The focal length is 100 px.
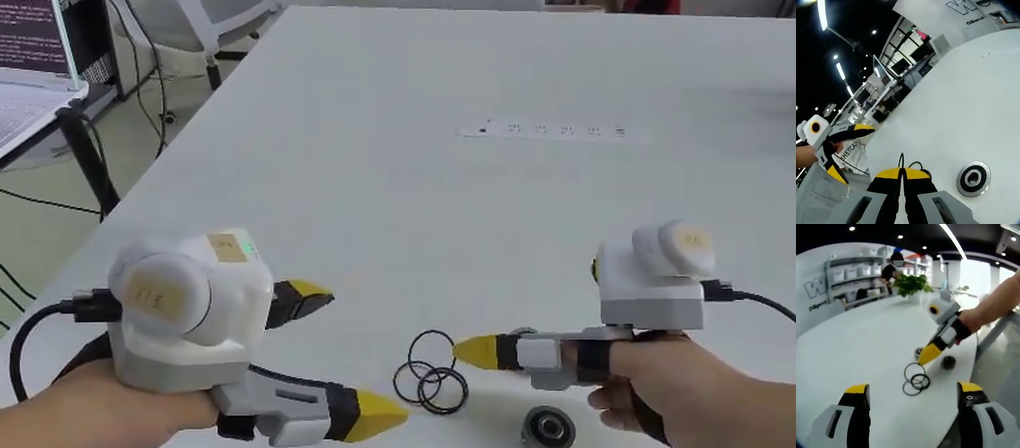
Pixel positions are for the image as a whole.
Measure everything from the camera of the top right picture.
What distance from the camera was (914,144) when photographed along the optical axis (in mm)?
221

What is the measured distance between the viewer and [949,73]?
385 mm

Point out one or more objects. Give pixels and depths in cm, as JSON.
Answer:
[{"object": "wheel", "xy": [973, 177], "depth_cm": 7.1}]

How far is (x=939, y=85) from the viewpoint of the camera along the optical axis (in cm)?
36.8

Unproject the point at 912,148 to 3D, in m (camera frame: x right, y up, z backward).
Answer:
(0.011, -0.083, -0.216)

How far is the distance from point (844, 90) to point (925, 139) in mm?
4744

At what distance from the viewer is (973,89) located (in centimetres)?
20.4

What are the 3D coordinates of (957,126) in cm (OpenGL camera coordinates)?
(9.4, -2.6, -17.0)

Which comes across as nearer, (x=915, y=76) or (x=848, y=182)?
(x=848, y=182)

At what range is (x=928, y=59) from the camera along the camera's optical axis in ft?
6.341

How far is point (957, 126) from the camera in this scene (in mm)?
169

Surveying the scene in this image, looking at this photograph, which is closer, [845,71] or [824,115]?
[845,71]

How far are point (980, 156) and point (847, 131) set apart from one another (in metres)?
0.261

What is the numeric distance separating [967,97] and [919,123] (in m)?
0.146

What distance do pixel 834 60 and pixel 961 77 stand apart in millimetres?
3233

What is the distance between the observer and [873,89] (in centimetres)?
450.5

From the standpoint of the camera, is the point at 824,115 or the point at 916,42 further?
the point at 824,115

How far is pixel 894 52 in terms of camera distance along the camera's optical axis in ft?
12.112
